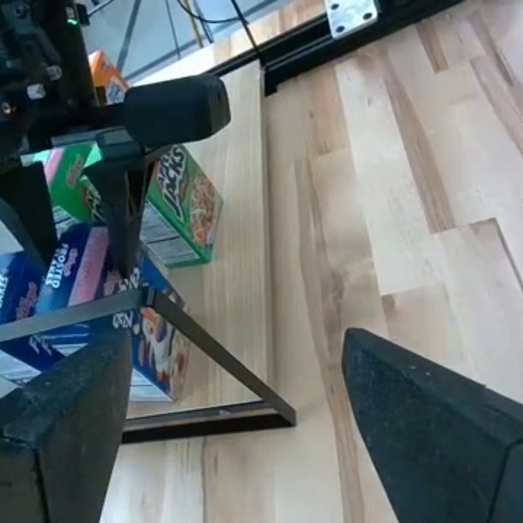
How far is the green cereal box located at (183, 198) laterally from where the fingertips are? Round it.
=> 2 centimetres left, more or less.
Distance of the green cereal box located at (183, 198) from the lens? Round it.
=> It's 37 centimetres away.
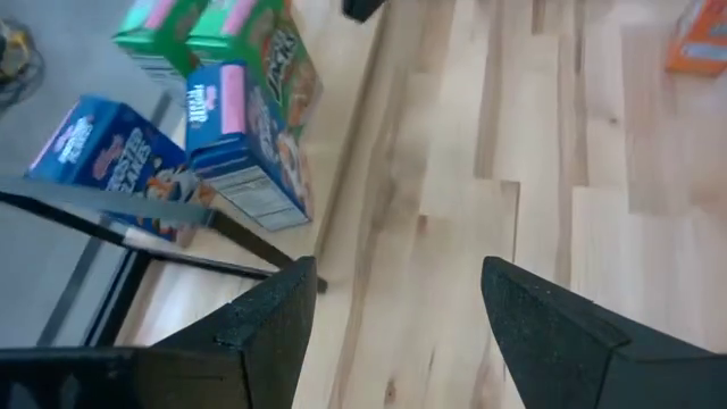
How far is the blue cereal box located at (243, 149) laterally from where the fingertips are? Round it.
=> 8 centimetres left, more or less.
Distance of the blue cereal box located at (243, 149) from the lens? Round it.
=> It's 21 centimetres away.
